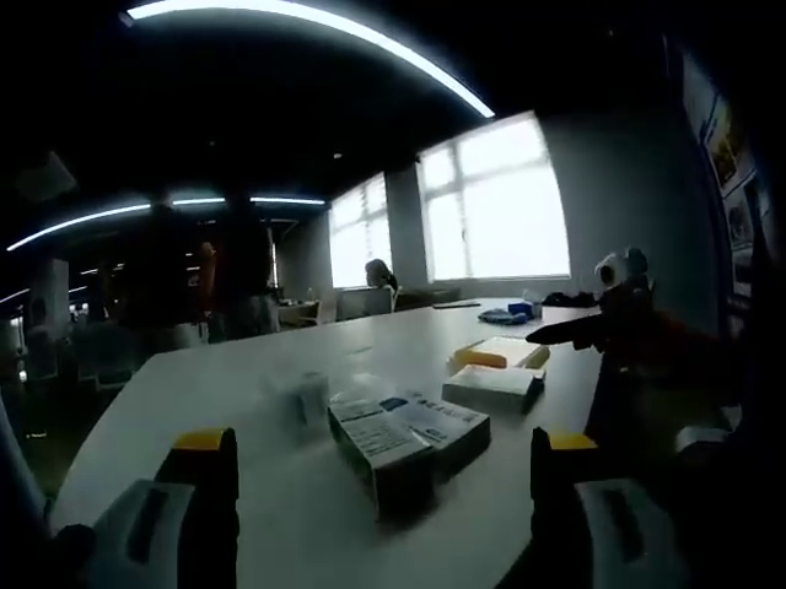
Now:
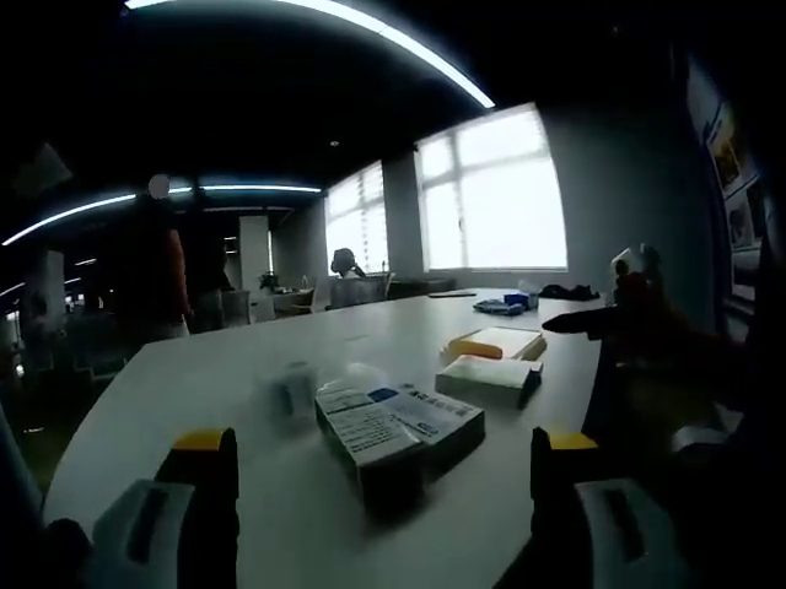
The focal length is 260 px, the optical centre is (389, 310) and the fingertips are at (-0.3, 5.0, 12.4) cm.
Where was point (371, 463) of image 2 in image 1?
[385, 465]
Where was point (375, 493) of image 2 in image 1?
[389, 494]
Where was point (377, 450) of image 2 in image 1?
[390, 454]
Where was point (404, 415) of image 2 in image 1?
[414, 422]
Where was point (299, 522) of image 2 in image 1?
[314, 523]
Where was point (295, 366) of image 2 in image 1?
[308, 376]
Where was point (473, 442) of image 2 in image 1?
[480, 446]
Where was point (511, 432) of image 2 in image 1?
[515, 436]
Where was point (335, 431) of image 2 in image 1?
[350, 437]
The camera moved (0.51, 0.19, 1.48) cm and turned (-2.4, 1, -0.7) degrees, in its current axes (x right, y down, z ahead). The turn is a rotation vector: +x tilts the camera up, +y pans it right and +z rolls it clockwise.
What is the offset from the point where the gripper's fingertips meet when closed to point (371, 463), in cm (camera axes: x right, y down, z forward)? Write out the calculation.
Match in image 1: (385, 465)
Lens distortion: too large to triangulate
Estimated depth ≈ 14.8 cm
Right of the camera ≈ -1.1 cm
Down from the camera ≈ 10.0 cm
From the fingertips = (right, down, depth) − fingertips = (-1.1, 10.0, 14.8) − (-0.3, 5.0, 12.4) = (-0.8, 5.0, 2.4) cm
If I closed now, would that point be between the fingertips? no
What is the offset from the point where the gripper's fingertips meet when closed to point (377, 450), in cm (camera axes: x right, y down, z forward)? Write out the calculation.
Match in image 1: (390, 454)
Lens distortion: too large to triangulate
Estimated depth ≈ 16.1 cm
Right of the camera ≈ -0.8 cm
Down from the camera ≈ 9.7 cm
From the fingertips = (right, down, depth) − fingertips = (-0.8, 9.7, 16.1) − (-0.3, 5.0, 12.4) = (-0.5, 4.7, 3.7) cm
If I closed now, would that point be between the fingertips? no
